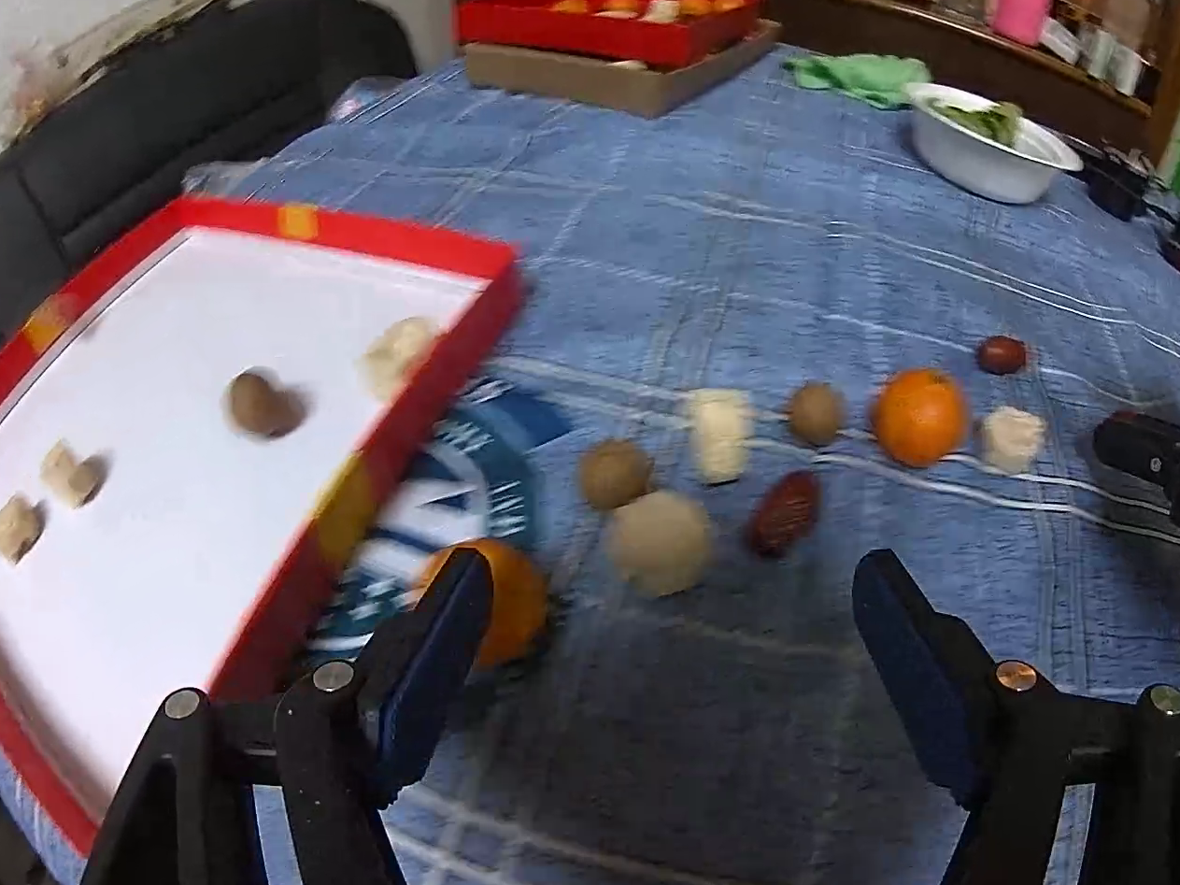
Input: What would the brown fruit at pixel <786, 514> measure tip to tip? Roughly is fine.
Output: approx. 29 mm
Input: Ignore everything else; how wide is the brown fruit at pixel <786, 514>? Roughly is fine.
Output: approx. 17 mm
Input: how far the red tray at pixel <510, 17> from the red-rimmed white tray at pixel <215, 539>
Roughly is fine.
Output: approx. 467 mm
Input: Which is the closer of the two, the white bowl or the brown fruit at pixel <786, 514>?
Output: the brown fruit
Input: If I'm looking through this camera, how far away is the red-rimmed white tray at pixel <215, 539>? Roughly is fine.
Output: approx. 143 mm
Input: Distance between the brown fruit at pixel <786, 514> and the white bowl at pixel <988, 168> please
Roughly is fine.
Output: approx. 327 mm
